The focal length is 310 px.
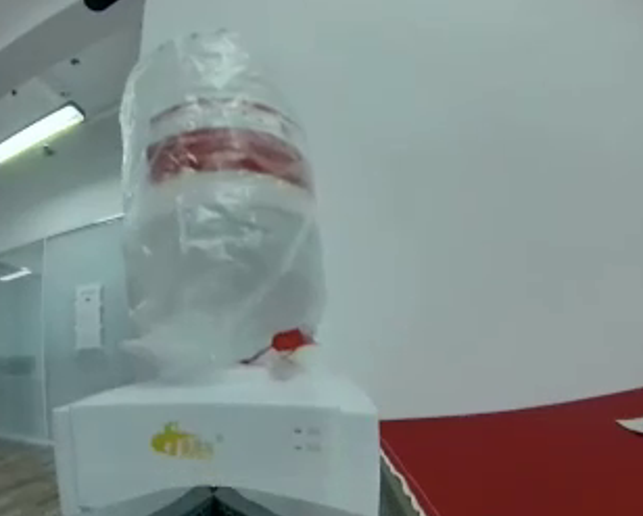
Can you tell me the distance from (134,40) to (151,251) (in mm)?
2802

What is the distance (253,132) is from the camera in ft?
1.099

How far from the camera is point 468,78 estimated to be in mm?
700

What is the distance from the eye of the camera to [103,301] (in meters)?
2.467

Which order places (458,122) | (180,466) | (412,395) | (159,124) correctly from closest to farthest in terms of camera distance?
(180,466), (159,124), (412,395), (458,122)

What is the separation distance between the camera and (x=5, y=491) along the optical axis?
959 mm

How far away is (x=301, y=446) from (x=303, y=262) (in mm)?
182

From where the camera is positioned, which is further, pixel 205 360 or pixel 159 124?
pixel 159 124

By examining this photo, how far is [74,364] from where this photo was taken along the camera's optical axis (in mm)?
2289

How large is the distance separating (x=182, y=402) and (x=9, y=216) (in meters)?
4.401

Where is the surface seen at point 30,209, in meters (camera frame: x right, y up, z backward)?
(-3.240, 0.751, -2.678)

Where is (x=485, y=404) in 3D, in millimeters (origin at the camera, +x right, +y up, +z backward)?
(297, -234, -515)

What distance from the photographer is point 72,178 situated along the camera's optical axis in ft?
9.075

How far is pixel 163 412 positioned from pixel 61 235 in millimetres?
3564

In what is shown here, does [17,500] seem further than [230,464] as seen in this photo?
Yes

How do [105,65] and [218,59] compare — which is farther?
[105,65]

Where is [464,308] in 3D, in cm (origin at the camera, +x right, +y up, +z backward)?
(25.1, -7.9, -56.0)

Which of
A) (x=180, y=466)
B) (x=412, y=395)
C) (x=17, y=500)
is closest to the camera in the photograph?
(x=180, y=466)

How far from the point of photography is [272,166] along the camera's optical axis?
0.336 metres

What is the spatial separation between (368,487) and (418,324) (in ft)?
1.246

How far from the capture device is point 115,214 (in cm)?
266.4

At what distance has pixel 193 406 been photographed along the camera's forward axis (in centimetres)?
20.3

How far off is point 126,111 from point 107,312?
2.753m
